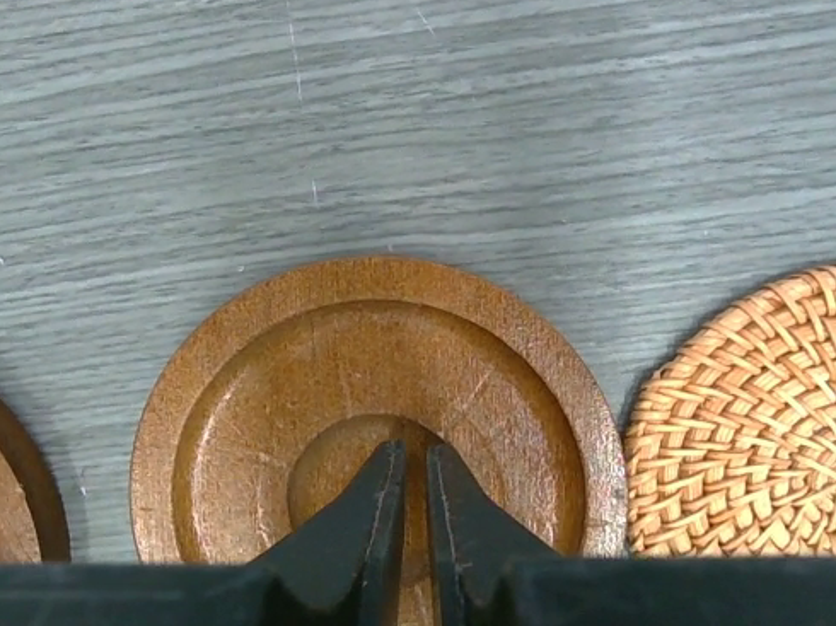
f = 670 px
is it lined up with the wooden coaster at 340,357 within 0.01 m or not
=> No
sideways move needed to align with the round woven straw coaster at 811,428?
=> Right: 0.088 m
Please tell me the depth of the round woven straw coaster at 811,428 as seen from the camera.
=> 0.147 m
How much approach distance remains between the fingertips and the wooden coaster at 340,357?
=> 0.014 m
